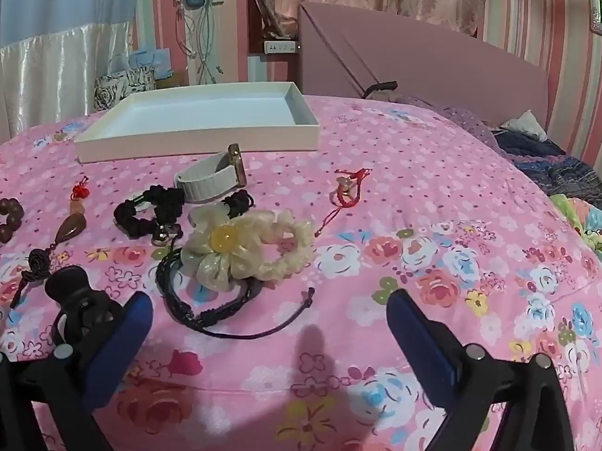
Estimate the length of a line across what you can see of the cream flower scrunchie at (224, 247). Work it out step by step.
Physical size: about 8.8 cm
Edge pixels: (186, 243), (312, 257)
Size in pixels = sqrt((312 - 186)^2 + (257 - 243)^2) = 127 px
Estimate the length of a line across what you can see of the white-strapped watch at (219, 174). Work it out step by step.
Physical size: about 6.1 cm
Edge pixels: (184, 192), (242, 163)
Size in pixels = sqrt((242 - 184)^2 + (192 - 163)^2) = 65 px
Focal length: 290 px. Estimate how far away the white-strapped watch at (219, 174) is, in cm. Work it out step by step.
Depth = focal length * physical size / size in pixels = 290 * 6.1 / 65 = 27.2 cm
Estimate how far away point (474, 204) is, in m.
0.258
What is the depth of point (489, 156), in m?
0.360
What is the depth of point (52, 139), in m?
0.397
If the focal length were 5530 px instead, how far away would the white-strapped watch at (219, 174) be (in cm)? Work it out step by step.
Depth = focal length * physical size / size in pixels = 5530 * 6.1 / 65 = 519.0 cm
